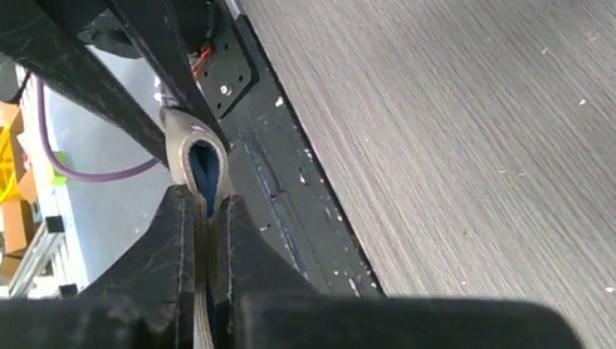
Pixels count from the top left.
Between point x=401, y=158 and point x=524, y=206, the greater distance from the camera belongs to point x=401, y=158.
The distance from the camera to point x=282, y=173 comes out to 465 millimeters.
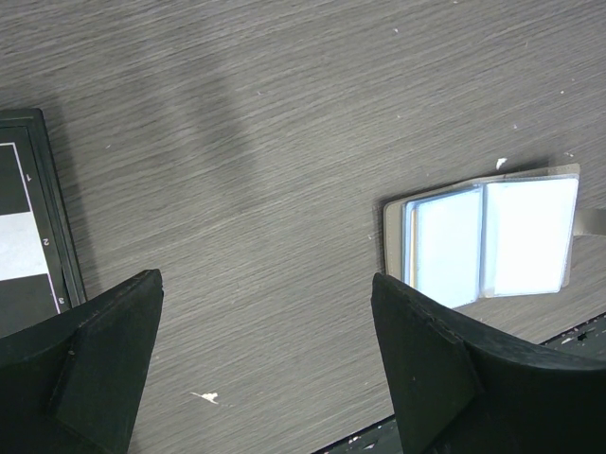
Between point x=66, y=396 and point x=475, y=154, the greater distance from the camera belongs to point x=475, y=154.
The distance from the camera to point x=416, y=329 comes out to 106 millimeters.
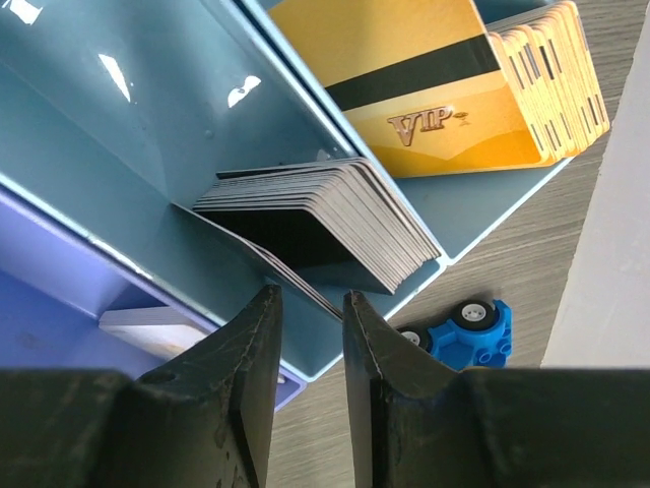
Between point x=437, y=112 and point x=65, y=201, the greater distance from the camera belongs to point x=437, y=112.
The distance from the camera to point x=326, y=238 comes out to 148 millimeters.
